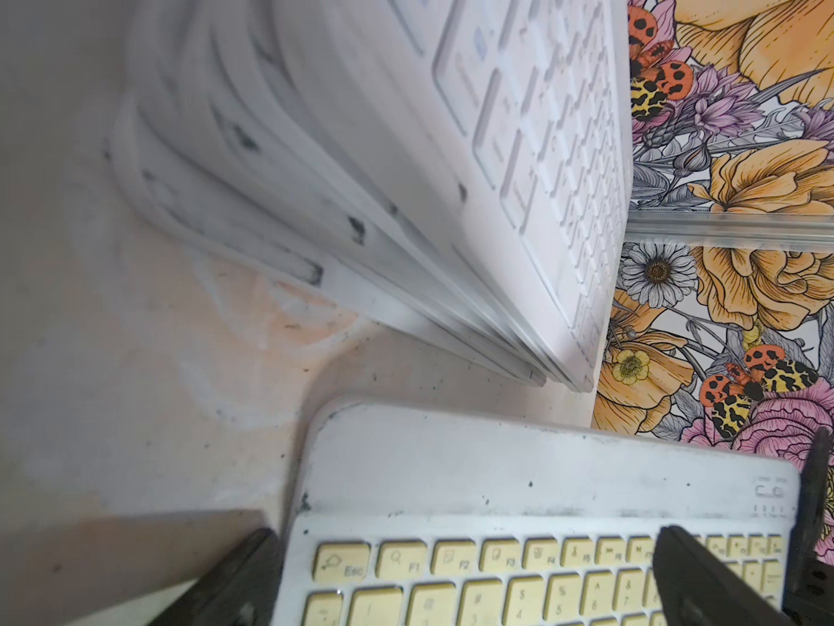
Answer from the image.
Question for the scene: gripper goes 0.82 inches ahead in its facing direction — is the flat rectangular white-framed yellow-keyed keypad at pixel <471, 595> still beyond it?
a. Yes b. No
b
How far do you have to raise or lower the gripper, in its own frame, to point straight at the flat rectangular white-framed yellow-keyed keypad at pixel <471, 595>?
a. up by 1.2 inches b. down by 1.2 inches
b
